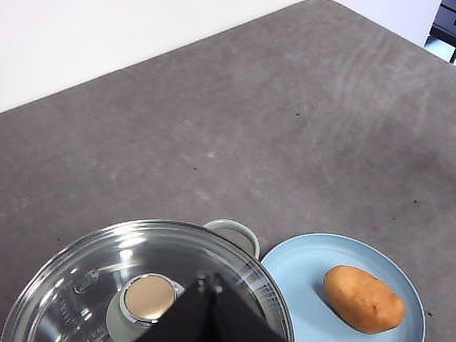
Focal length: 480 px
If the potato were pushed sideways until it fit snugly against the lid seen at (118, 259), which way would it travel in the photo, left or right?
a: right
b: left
b
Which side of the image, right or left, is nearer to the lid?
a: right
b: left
b
